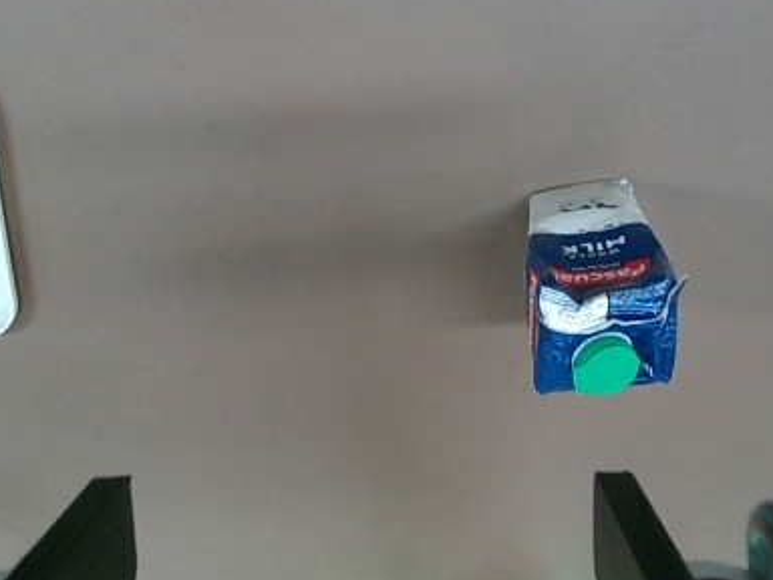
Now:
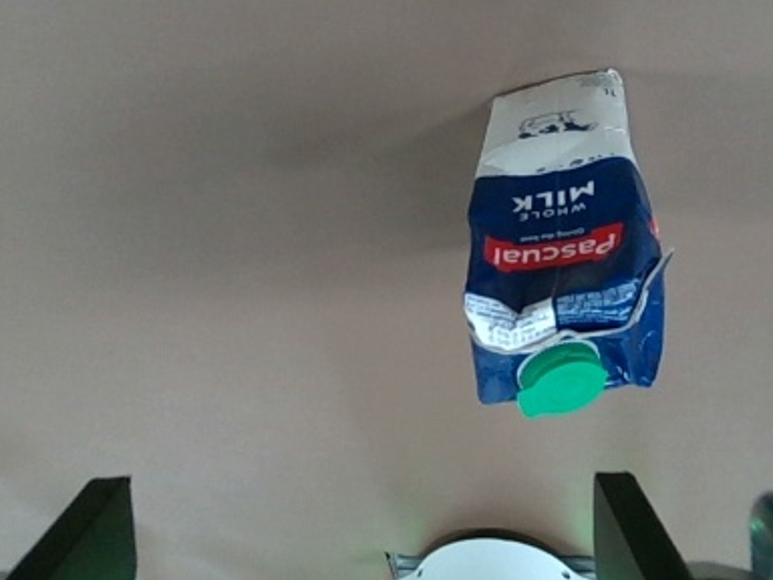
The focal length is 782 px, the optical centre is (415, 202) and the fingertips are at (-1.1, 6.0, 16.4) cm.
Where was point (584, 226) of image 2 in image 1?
[620, 261]
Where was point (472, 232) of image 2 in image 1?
[534, 262]
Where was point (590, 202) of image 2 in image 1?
[623, 248]
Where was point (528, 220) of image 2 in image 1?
[576, 258]
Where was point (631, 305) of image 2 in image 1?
[662, 300]
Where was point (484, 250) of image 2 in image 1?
[546, 273]
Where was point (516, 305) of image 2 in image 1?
[577, 299]
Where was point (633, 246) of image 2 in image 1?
[658, 271]
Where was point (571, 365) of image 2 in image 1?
[615, 349]
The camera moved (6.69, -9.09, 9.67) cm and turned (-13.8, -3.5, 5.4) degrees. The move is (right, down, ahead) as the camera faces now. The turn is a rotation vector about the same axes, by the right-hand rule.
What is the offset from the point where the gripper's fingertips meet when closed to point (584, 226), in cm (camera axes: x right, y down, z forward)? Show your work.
Same point in image 1: (620, 261)
Lens distortion: small
With the camera's turn undone = (620, 261) rotated by (13.8, 3.5, -5.4) degrees = (671, 48)
Parallax in y = 48 - 226 = -178 px
Pixels from centre = 48 - 202 = -154 px
Depth = (focal length * move down - pixels from centre * move ahead) / parallax = (782 * (-9.09) - (-154) * 9.67) / (-178) = (-7108.38 - (-1489.18)) / (-178) = -5619.2 / (-178) = 31.6 cm
Right of the camera = (x - centre x) * depth / focal length = (584 - 415) * 31.6 / 782 = 6.8 cm
Down from the camera = (y - centre y) * depth / focal length = (226 - 202) * 31.6 / 782 = 1.0 cm
Offset = (right, down, depth) - fingertips = (6.8, 1.0, 31.6) - (-1.1, 6.0, 16.4) = (7.9, -5.0, 15.2) cm
Between the fingers? no
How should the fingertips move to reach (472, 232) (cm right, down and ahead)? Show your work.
Same point in image 1: (534, 262)
Lens distortion: small
With the camera's turn undone = (534, 262) rotated by (13.8, 3.5, -5.4) degrees = (582, 58)
Parallax in y = 58 - 232 = -174 px
Pixels from centre = 58 - 202 = -144 px
Depth = (focal length * move down - pixels from centre * move ahead) / parallax = (782 * (-9.09) - (-144) * 9.67) / (-174) = (-7108.38 - (-1392.48)) / (-174) = -5715.9 / (-174) = 32.9 cm
Right of the camera = (x - centre x) * depth / focal length = (472 - 415) * 32.9 / 782 = 2.4 cm
Down from the camera = (y - centre y) * depth / focal length = (232 - 202) * 32.9 / 782 = 1.3 cm
Offset = (right, down, depth) - fingertips = (2.4, 1.3, 32.9) - (-1.1, 6.0, 16.4) = (3.5, -4.7, 16.5) cm
Between the fingers? no
